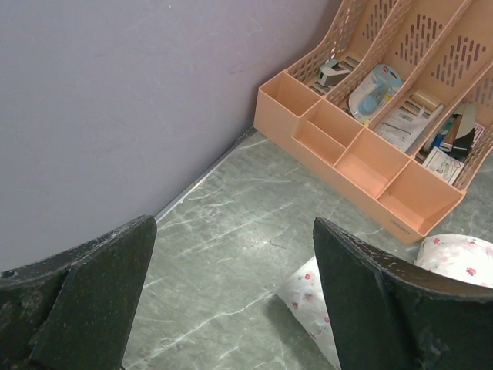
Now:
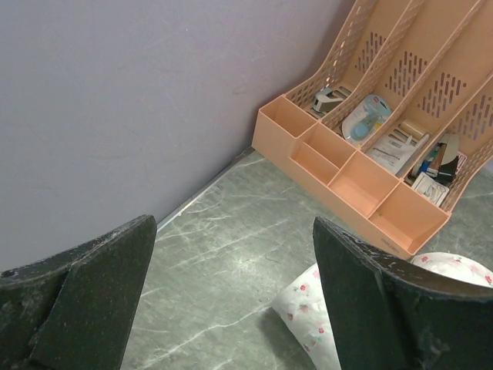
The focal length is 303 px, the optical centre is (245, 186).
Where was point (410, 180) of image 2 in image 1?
[422, 156]
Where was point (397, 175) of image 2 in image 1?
[407, 152]
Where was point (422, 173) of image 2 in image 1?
[435, 148]
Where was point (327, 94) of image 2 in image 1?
[333, 66]
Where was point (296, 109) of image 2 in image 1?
[298, 85]
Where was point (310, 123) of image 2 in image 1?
[313, 100]
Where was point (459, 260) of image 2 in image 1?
[473, 242]
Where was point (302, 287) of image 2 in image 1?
[306, 276]
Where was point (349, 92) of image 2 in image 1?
[356, 62]
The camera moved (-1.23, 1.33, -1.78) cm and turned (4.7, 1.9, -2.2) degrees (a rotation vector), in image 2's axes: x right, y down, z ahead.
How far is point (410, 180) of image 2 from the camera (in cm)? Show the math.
In image 1: (422, 156)
Lens distortion: small
Without the rotation = (422, 156) rotated by (-4.7, -1.9, 2.2) degrees = (409, 188)
Shift in y = 188 - 180 = 8 px, too small to triangulate
Depth by eye ~ 54.6 cm
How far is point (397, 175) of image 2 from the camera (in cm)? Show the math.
In image 1: (407, 152)
Lens distortion: small
Without the rotation = (407, 152) rotated by (-4.7, -1.9, 2.2) degrees = (394, 183)
Shift in y = 183 - 175 = 8 px, too small to triangulate
Depth by eye ~ 53.3 cm
